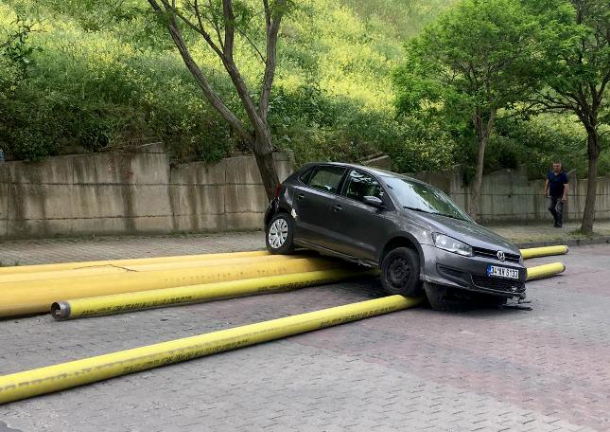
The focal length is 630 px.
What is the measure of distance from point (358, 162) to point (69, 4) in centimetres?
824

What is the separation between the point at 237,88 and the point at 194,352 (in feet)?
23.7

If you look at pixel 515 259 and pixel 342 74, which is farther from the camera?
pixel 342 74

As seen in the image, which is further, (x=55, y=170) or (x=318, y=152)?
(x=318, y=152)

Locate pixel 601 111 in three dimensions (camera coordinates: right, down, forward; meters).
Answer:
(8.62, -3.04, 18.39)

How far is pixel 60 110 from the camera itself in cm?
1191

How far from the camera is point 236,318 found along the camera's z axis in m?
7.10

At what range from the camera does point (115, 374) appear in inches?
195

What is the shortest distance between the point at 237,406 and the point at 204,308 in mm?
3299

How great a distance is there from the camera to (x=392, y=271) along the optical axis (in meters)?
8.28

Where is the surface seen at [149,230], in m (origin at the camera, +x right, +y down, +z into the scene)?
(-3.15, 0.30, 12.84)

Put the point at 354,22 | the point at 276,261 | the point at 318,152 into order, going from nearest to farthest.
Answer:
the point at 276,261
the point at 318,152
the point at 354,22

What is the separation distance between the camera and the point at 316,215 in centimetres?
934

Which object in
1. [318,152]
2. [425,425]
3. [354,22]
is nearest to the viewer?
[425,425]

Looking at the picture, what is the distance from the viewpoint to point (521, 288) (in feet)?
26.8

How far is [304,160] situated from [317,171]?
5669mm

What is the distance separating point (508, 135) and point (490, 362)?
1833 centimetres

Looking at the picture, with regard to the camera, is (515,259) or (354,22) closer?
(515,259)

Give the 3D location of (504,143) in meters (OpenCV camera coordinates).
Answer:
(6.86, -2.49, 21.70)

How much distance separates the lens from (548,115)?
2681 cm

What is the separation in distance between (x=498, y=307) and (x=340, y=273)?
235cm

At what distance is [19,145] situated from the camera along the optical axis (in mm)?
11156

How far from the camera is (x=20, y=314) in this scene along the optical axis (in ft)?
22.0
